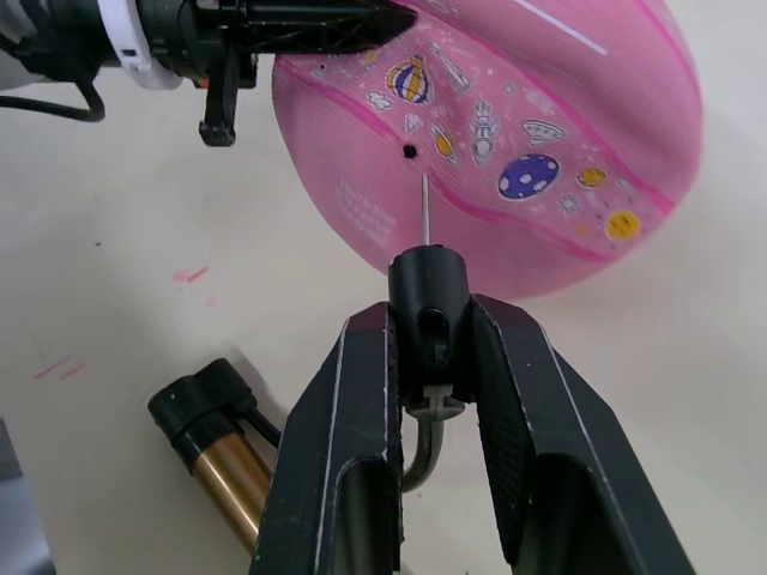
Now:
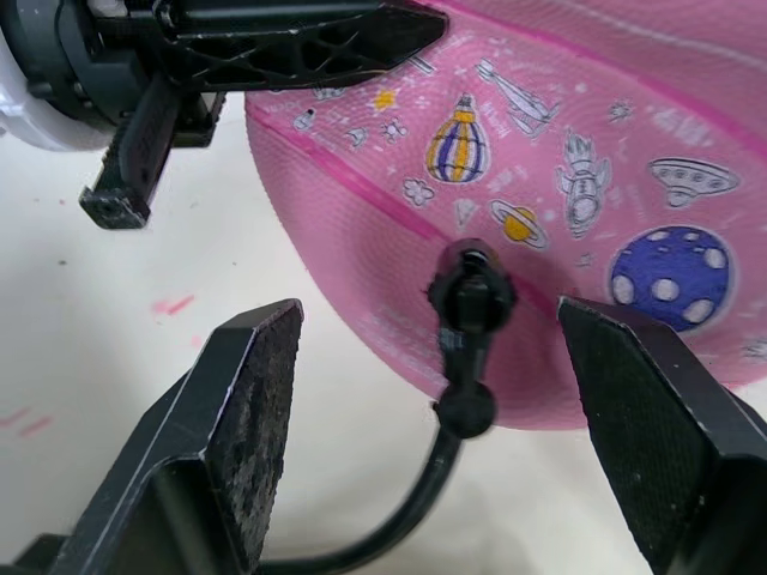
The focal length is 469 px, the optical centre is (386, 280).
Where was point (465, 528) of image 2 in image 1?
hidden
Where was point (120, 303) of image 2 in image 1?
[147, 274]
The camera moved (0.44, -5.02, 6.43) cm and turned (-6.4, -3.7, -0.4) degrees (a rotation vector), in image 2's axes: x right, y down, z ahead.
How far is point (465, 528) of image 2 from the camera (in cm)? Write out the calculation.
In image 1: hidden, so can't triangulate
Estimated depth ≈ 17.9 cm
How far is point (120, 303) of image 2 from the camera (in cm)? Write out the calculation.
In image 1: (147, 274)
Lens distortion: small
Corrected for the turn = (147, 274) rotated by (6.4, 3.7, 0.4) degrees = (183, 221)
Parallax in y = 221 - 303 = -82 px
Pixels from centre = 221 - 280 = -59 px
Depth = (focal length · move down - pixels from centre · move ahead) / parallax = (469 · (-5.02) - (-59) · 6.43) / (-82) = (-2354.38 - (-379.37)) / (-82) = -1975.01 / (-82) = 24.1 cm
